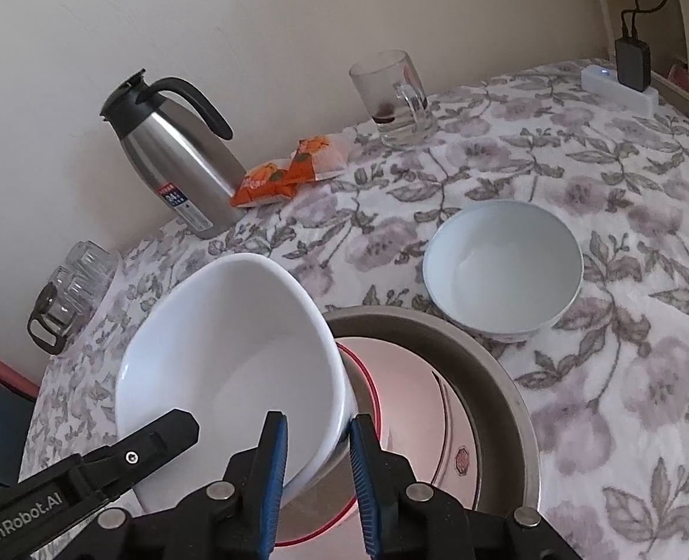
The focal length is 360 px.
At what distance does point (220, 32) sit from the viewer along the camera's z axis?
1.443 feet

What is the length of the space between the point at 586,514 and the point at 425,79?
1.945 ft

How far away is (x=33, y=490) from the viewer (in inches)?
2.22

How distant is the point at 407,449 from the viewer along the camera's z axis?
193 millimetres

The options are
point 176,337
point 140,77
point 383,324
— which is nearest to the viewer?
point 176,337

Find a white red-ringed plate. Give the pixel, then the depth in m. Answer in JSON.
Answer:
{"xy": [410, 419], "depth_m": 0.199}

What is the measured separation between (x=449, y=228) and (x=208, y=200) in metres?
0.36

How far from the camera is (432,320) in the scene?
8.40 inches

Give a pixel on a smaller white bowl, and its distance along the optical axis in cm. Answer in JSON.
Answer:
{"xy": [501, 266], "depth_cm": 25.8}

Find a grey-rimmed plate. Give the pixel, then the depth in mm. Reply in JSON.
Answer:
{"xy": [511, 402], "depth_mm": 162}

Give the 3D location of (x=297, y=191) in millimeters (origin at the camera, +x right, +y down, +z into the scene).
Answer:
(-64, -124, 488)

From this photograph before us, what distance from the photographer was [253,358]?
7.07 inches

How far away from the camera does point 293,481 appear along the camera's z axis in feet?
0.34

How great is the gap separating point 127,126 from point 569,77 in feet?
2.11

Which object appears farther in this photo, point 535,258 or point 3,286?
point 3,286

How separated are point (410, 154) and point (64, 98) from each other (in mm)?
614

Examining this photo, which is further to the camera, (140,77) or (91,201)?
(91,201)

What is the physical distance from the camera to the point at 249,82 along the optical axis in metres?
0.51

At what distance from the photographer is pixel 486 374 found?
0.584ft

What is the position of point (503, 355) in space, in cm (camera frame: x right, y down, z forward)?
(11.6, 5.2, 24.0)
